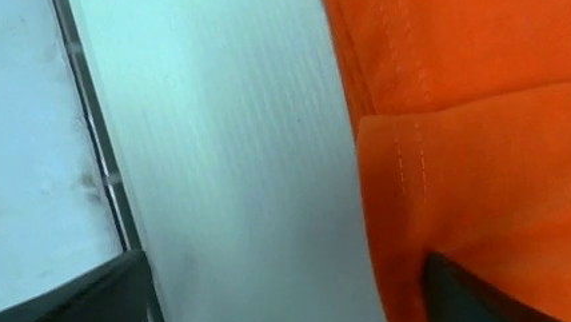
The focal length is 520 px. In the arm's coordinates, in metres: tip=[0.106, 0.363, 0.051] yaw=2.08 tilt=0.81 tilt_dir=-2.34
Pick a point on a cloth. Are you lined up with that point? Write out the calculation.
Cloth: at (534, 30)
Going straight down, the gripper lands at: (319, 241)
Error right in the image ≈ 0.066 m
Error up in the image ≈ 0.066 m
Image right, in the arm's axes = (cos(yaw), sin(yaw)) = (cos(2.08), sin(2.08)) = (-0.487, 0.873)
Image up, in the arm's axes = (-sin(yaw), cos(yaw)) = (-0.873, -0.487)
Move = error right × image right + error up × image up = 0.066 × (-0.487, 0.873) + 0.066 × (-0.873, -0.487) = (-0.090, 0.025) m
Target = tip + move = (0.106, 0.363) + (-0.090, 0.025) = (0.016, 0.388) m
Length of the move = √((-0.090)² + 0.025²) = 0.093 m
Lined up (within 0.02 m)? 0.093 ≥ 0.02, so no
